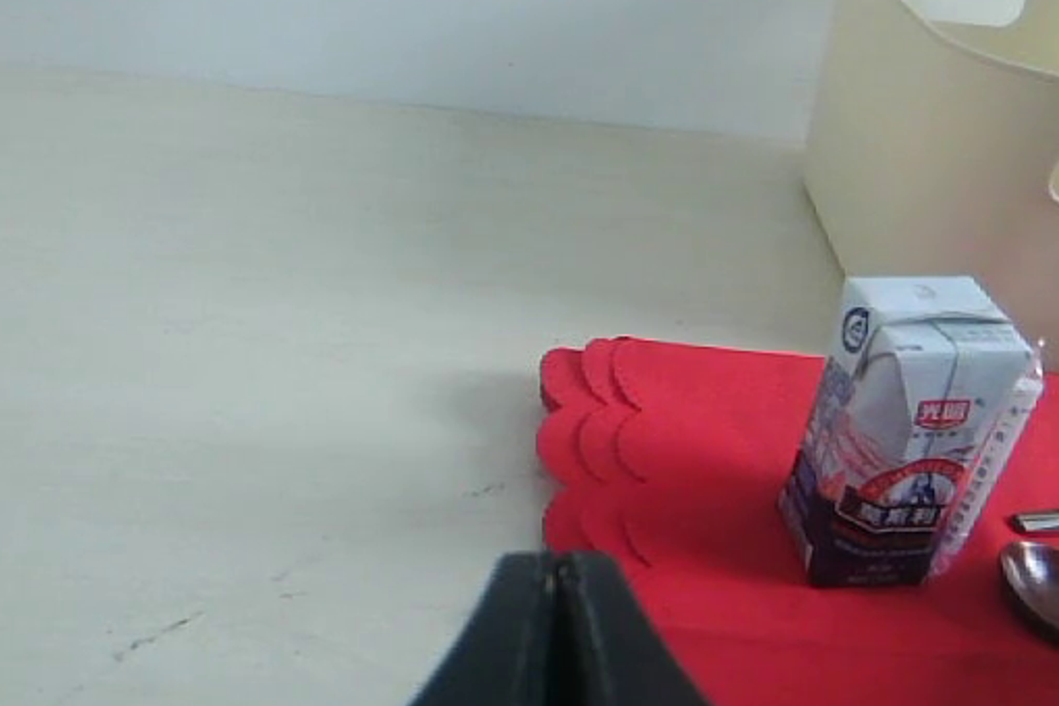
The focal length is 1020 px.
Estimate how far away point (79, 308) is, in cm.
46.1
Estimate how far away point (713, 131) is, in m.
0.68
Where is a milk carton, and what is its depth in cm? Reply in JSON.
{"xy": [929, 389], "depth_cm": 29.6}
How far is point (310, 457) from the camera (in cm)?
39.5
